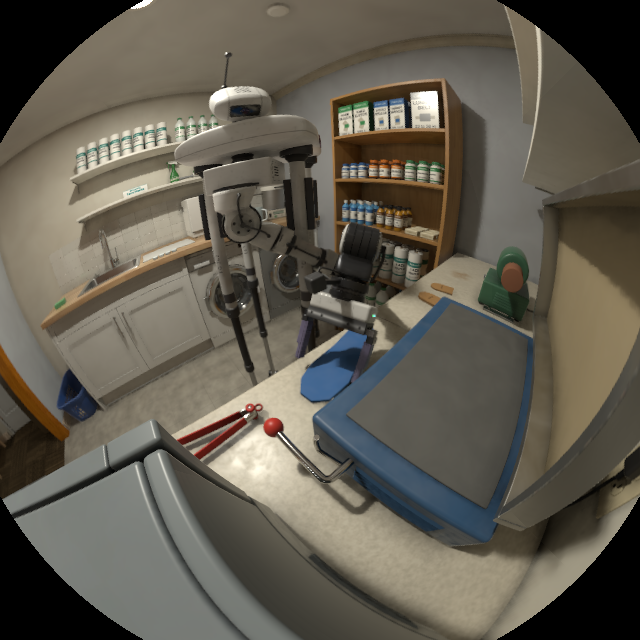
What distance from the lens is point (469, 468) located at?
0.156 m

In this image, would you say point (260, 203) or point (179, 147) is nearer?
point (179, 147)

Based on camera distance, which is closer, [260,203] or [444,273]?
[444,273]

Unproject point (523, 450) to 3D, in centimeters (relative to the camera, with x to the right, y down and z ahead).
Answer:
(19.2, 12.3, 11.7)

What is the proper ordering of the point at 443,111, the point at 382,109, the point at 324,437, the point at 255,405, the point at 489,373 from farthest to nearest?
the point at 382,109 > the point at 443,111 > the point at 255,405 > the point at 489,373 > the point at 324,437

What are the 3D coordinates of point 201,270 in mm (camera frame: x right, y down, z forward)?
(-868, -363, 1425)

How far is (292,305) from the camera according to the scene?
2.216m

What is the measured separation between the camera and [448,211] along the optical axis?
884 mm

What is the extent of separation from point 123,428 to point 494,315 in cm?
222.9

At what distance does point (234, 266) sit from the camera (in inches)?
61.94

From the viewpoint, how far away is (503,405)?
20.9 cm

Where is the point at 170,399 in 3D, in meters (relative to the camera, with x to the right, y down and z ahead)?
(-1.114, 0.592, 1.303)

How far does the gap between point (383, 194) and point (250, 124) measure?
3.923 ft

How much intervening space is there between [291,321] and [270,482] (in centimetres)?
185.9

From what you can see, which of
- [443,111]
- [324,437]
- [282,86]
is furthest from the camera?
[282,86]

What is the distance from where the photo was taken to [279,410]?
354mm

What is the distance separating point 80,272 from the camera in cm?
102.3

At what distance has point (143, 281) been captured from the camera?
1.120 metres

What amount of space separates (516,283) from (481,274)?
1.609 ft

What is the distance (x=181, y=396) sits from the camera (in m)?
1.336

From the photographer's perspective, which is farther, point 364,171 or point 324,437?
point 364,171

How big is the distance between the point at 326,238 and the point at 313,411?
6.087ft

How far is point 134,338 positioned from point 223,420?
57.68 inches
